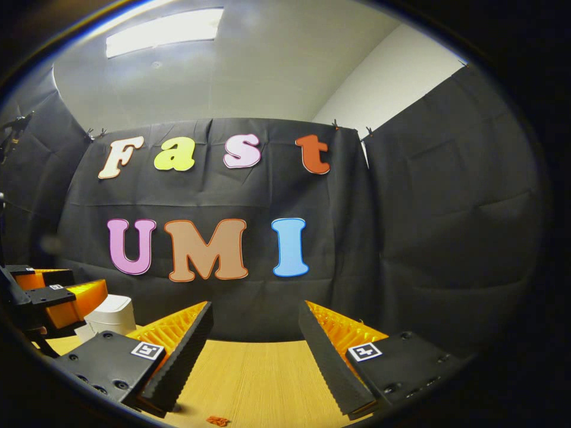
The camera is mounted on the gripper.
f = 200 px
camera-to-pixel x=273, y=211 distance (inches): 34
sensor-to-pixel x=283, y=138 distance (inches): 42
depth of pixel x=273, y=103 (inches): 80
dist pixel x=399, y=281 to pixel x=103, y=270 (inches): 58
